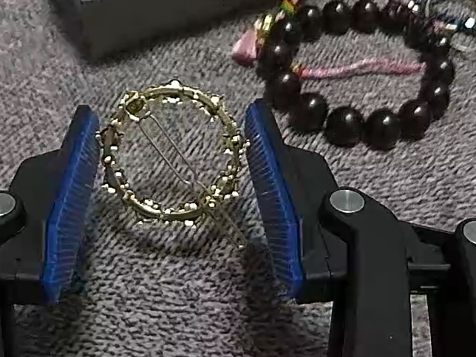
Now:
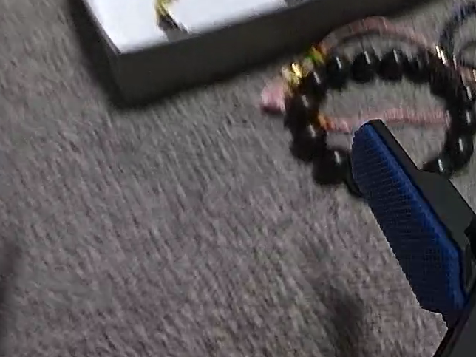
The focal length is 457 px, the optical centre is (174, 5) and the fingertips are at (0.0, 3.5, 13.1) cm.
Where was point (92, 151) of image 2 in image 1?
[64, 104]
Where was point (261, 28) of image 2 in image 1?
out of view
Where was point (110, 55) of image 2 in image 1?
[79, 9]
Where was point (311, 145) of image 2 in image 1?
[285, 94]
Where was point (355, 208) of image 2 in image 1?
[333, 158]
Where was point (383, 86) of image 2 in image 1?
[357, 36]
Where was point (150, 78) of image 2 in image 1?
[116, 29]
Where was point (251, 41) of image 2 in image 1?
out of view
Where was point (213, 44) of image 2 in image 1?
out of view
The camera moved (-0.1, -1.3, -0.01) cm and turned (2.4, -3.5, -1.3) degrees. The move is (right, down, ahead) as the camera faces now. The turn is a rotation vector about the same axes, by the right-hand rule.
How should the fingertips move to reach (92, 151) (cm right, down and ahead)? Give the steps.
Match in image 1: (64, 104)
Lens distortion: too large to triangulate
Depth ~ 17.3 cm
Right of the camera ~ -3.2 cm
Down from the camera ~ 5.8 cm
Offset = (right, down, depth) - fingertips = (-3.2, 5.8, 17.3) - (0.0, 3.5, 13.1) = (-3.2, 2.3, 4.2) cm
Would the fingertips close on that exact spot? no
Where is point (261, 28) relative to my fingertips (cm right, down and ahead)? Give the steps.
Match in image 1: out of view, so can't triangulate
Depth ~ 18.8 cm
Right of the camera = (x - centre x) * depth / focal length = (261 - 174) * 18.8 / 457 = 3.6 cm
Down from the camera = (y - centre y) * depth / focal length = (28 - 5) * 18.8 / 457 = 0.9 cm
Offset = (right, down, depth) - fingertips = (3.6, 0.9, 18.8) - (0.0, 3.5, 13.1) = (3.6, -2.6, 5.7) cm
Would the fingertips close on that exact spot? no
